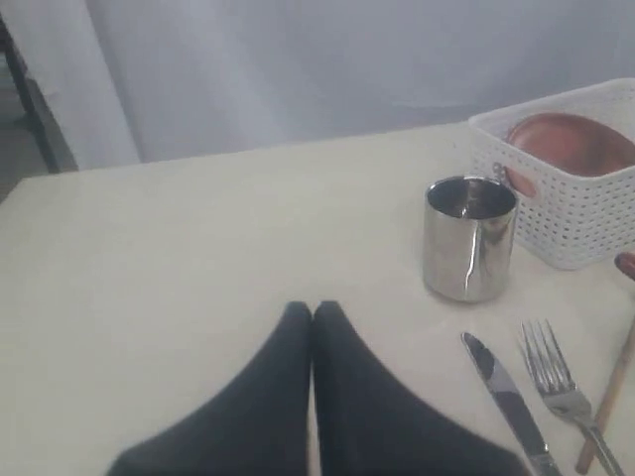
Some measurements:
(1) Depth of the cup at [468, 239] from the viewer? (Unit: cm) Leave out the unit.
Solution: 34.1
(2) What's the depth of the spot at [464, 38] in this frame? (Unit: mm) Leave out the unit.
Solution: 925
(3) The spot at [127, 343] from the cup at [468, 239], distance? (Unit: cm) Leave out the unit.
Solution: 26.2
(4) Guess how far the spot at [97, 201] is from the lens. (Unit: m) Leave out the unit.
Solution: 0.571
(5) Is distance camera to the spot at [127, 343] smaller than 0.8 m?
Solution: Yes
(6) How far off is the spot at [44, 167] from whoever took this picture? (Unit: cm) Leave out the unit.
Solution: 85.4
